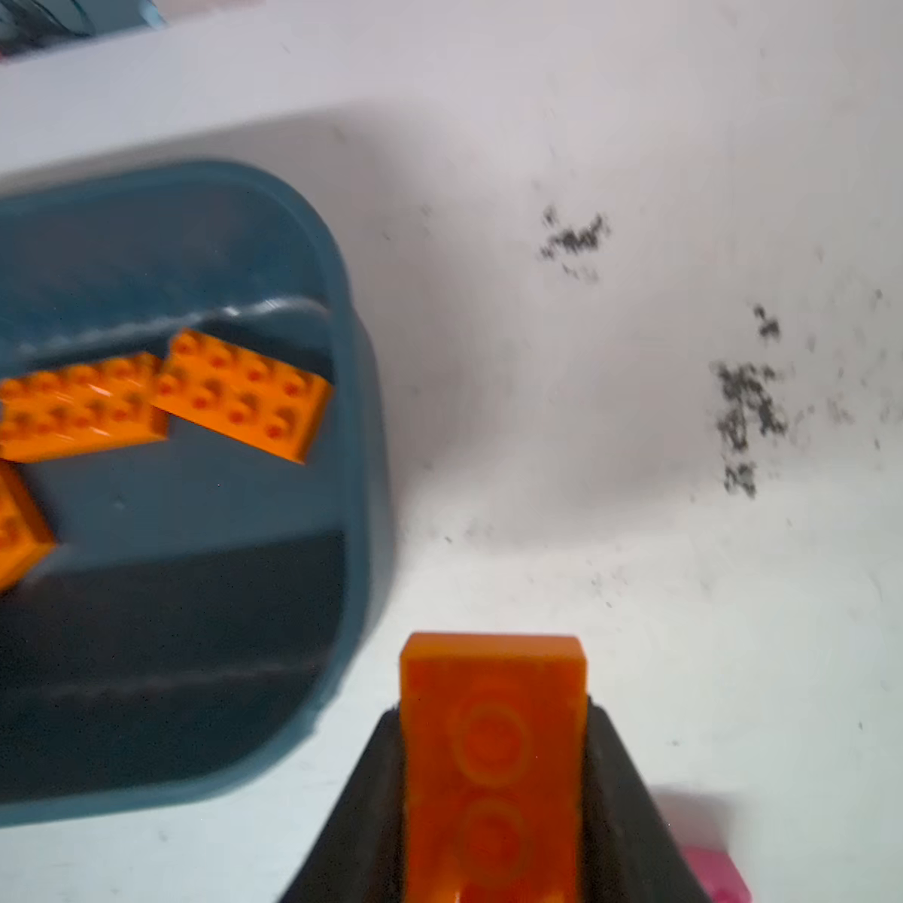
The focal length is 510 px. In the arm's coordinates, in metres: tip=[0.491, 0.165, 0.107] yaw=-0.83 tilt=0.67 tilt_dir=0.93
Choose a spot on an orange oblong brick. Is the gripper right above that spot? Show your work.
Orange oblong brick: at (232, 390)
Going straight down, the gripper lands at: (487, 732)
Gap right in the image ≈ -0.109 m
Gap up in the image ≈ 0.087 m
Image right, in the arm's axes = (cos(yaw), sin(yaw)) = (cos(-0.83), sin(-0.83)) = (0.675, -0.738)
Image up, in the arm's axes = (-sin(yaw), cos(yaw)) = (0.738, 0.675)
Move = gap right × image right + gap up × image up = -0.109 × (0.675, -0.738) + 0.087 × (0.738, 0.675) = (-0.009, 0.139) m
New position = tip + move = (0.491, 0.165) + (-0.009, 0.139) = (0.482, 0.304) m
Length of the move = √((-0.009)² + 0.139²) = 0.139 m
Lined up (within 0.02 m)? 0.139 ≥ 0.02, so no
